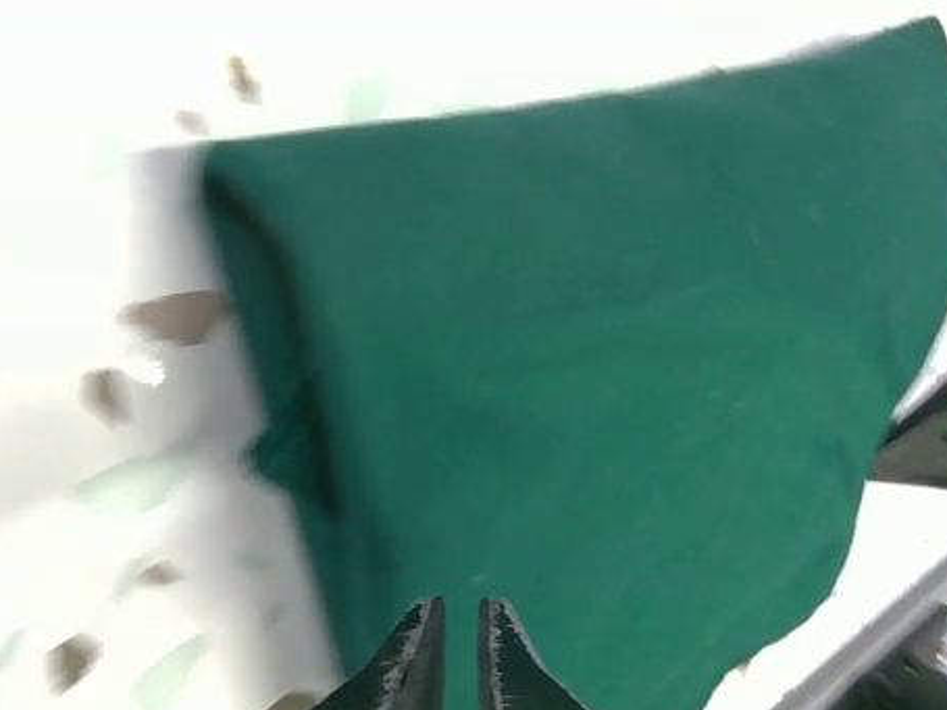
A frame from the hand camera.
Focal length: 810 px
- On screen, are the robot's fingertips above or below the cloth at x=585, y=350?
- The robot's fingertips appear below the cloth at x=585, y=350 in the photo.
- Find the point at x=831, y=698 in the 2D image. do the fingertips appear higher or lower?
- The fingertips are higher in the 2D image.
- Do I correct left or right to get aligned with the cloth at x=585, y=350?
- The cloth at x=585, y=350? right.
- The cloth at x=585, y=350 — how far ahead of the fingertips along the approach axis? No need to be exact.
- 9 centimetres ahead.
